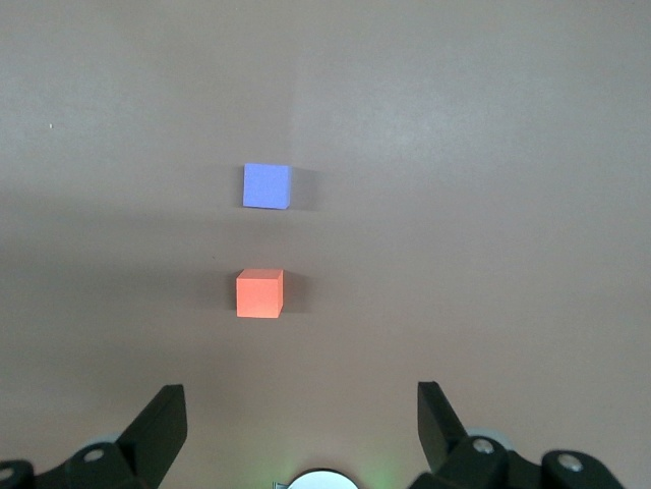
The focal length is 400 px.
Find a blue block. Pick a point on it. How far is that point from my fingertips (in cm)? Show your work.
Where the fingertips would meet: at (302, 389), depth ≈ 16.4 cm
Blue block: at (268, 182), depth ≈ 55.0 cm
Forward = object depth - fingertip depth = 55.0 - 16.4 = 38.6 cm
Right of the fingertips ≈ -7.3 cm
Down from the fingertips ≈ -14.8 cm
Distance = √(forward² + right² + down²) = √(38.6² + (-7.3)² + (-14.8)²) = 42.0 cm
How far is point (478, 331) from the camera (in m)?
0.66
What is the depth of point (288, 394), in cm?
68.8
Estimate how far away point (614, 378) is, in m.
0.67
